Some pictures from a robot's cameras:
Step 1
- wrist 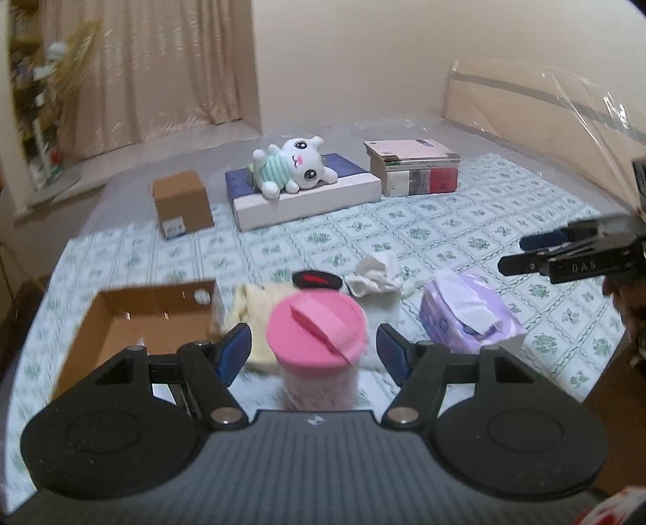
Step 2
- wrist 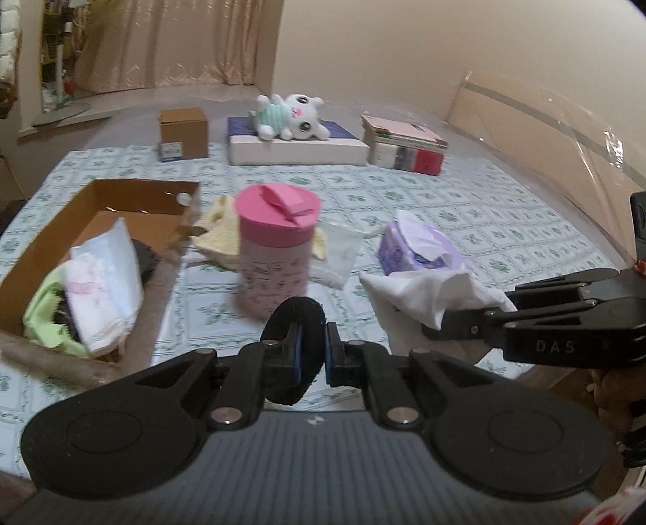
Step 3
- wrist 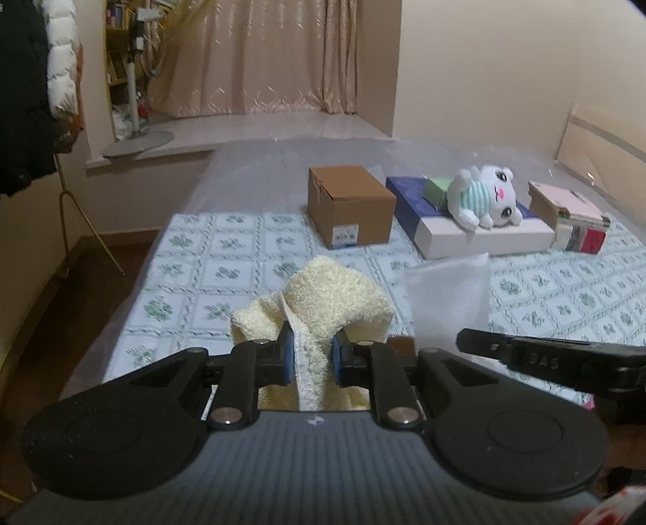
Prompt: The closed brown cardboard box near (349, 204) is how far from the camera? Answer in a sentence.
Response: In camera coordinates, the closed brown cardboard box near (349, 204) has a depth of 49.9cm.

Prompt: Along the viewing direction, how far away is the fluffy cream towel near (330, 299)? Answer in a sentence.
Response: The camera is separated from the fluffy cream towel near (330, 299) by 14.3cm.

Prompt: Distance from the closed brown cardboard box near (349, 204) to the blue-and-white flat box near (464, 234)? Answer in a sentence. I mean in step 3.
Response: The real-world distance between the blue-and-white flat box near (464, 234) and the closed brown cardboard box near (349, 204) is approximately 22.2cm.

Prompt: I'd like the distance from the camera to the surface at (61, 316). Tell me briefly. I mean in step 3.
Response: The depth of the surface at (61, 316) is 95.1cm.

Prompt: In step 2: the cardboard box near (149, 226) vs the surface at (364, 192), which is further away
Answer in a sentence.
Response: When the cardboard box near (149, 226) and the surface at (364, 192) are compared by camera distance, the farther is the surface at (364, 192).

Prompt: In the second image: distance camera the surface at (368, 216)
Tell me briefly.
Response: The depth of the surface at (368, 216) is 56.8cm.

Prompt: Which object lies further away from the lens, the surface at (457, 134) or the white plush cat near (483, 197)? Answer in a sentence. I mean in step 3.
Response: Of the surface at (457, 134) and the white plush cat near (483, 197), the one farther from the camera is the surface at (457, 134).

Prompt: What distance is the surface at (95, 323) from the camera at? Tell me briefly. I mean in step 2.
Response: The surface at (95, 323) sits 22.6cm from the camera.

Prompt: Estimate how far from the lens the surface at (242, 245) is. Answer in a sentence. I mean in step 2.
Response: The picture puts the surface at (242, 245) at a depth of 30.3cm.

